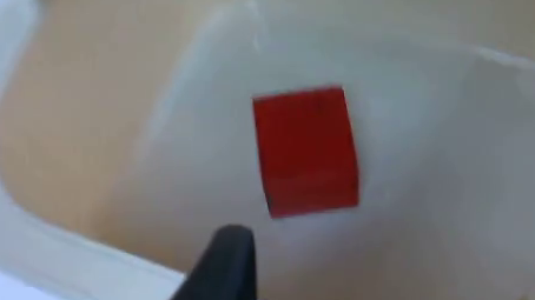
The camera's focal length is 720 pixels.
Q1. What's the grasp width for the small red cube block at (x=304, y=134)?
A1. approx. 2.0 in

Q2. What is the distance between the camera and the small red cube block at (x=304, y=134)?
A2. approx. 14.9 in

